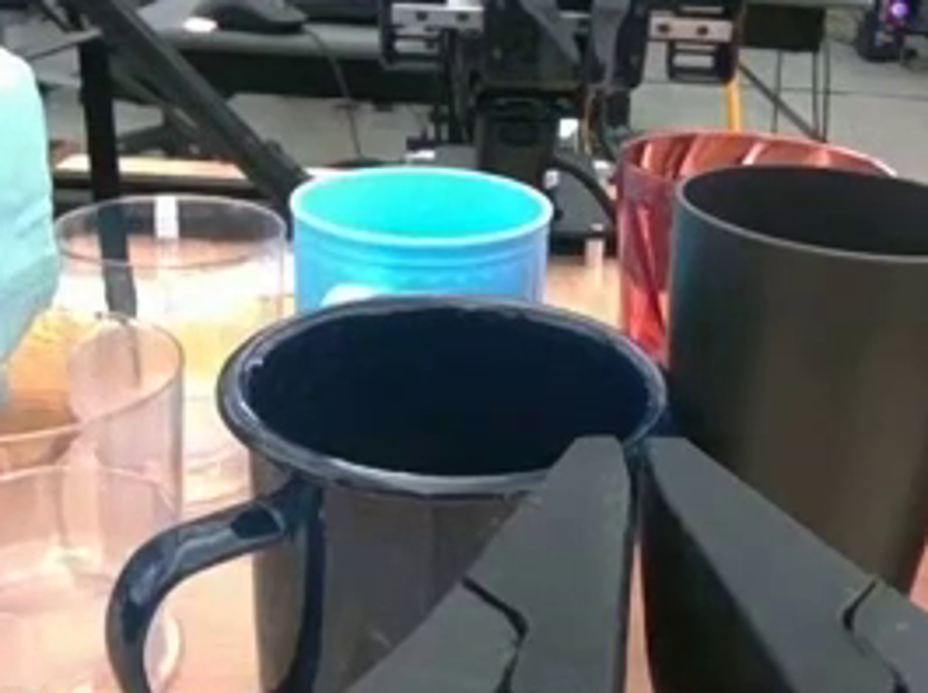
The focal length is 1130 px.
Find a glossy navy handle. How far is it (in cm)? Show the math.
Position in the image: (271, 523)
Endpoints: (109, 604), (315, 597)
Apparent span = sqrt((315 - 109)^2 + (604 - 597)^2) = 206 px
True span: about 4.1 cm
Distance = focal length * true span / apparent span = 1130 * 4.1 / 206 = 22.5 cm
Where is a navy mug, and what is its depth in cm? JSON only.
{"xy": [411, 404], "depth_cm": 30.7}
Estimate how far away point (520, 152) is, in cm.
74.9
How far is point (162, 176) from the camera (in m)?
0.805
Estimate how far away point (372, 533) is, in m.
0.222
